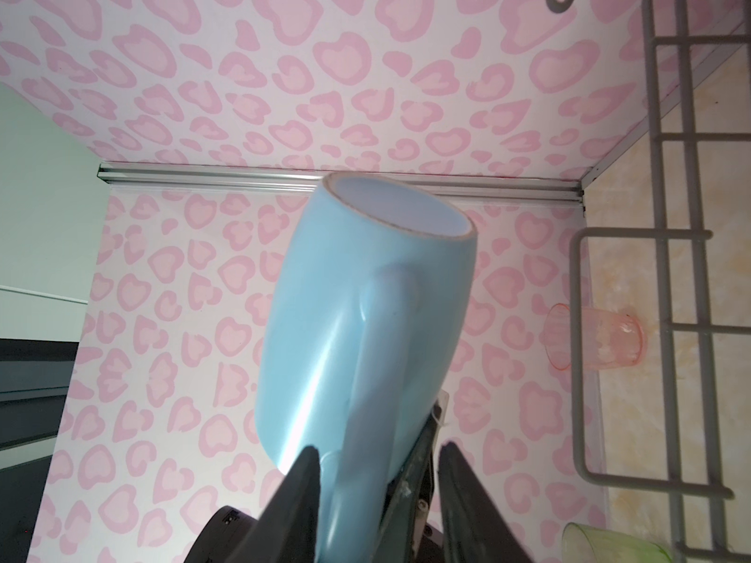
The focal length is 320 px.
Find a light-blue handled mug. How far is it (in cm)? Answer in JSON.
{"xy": [356, 317], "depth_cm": 9.2}
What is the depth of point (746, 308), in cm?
28.1
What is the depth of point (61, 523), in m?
0.563
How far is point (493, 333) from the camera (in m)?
0.580
